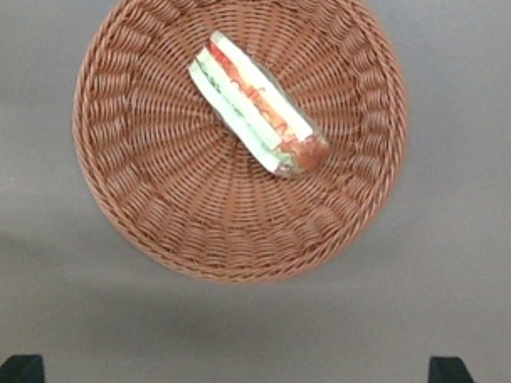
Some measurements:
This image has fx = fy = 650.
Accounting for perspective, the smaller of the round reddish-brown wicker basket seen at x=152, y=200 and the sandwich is the sandwich.
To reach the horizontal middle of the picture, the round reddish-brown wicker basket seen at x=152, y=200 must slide right.
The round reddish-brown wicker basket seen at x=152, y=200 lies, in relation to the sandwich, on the left side of it in the image.
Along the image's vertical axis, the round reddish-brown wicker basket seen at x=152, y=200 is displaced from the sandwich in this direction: down.
